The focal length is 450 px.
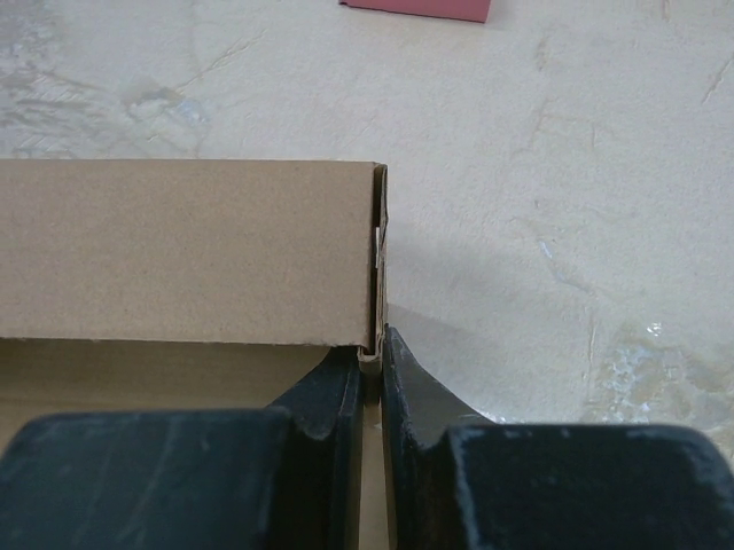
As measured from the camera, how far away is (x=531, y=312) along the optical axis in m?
0.191

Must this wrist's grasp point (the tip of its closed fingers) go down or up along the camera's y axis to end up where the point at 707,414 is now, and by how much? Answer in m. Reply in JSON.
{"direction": "down", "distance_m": 0.034}

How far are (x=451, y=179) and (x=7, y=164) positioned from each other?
16.6cm

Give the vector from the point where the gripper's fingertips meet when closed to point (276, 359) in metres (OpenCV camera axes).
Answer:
(-0.039, 0.014, 0.036)

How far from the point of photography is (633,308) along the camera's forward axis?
19.0 cm

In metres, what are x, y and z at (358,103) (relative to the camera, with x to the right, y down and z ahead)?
(-0.009, -0.093, 0.234)

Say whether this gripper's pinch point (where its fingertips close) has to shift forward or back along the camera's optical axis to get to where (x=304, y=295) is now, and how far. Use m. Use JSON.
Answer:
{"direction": "back", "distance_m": 0.051}

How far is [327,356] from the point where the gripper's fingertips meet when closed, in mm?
38

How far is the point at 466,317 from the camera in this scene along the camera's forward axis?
191mm

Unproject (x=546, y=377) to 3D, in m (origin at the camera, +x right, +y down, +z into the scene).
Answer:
(0.069, 0.038, 0.181)

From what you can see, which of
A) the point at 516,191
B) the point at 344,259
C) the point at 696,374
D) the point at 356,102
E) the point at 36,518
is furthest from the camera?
the point at 356,102

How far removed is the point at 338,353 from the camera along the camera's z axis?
0.115 meters

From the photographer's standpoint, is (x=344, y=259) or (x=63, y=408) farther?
(x=63, y=408)

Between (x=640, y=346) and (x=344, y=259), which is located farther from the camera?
(x=640, y=346)

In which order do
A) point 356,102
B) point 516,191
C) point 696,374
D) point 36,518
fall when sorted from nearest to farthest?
point 36,518, point 696,374, point 516,191, point 356,102

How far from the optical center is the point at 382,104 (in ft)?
0.764

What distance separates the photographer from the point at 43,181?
0.113 m

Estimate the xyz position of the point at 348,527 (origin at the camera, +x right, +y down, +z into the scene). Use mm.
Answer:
(-4, 38, 70)

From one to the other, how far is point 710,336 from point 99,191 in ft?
0.735

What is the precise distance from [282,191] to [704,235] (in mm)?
193

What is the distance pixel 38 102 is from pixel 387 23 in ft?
0.645

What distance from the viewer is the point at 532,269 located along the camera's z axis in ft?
0.648

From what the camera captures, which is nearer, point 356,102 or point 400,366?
point 400,366

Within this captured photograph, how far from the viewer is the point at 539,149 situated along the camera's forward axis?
0.721ft

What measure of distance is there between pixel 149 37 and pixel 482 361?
0.257 m

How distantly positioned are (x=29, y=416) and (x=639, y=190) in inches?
11.21

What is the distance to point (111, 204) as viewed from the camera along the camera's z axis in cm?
11.0
